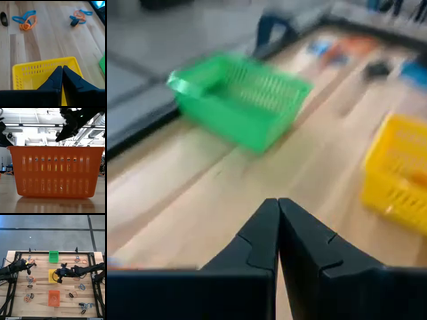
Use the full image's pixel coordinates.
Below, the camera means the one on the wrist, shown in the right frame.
Q: Is the fingertip distance to the green basket @ (x=239, y=98) shorter than 0.2 metres?
A: Nope
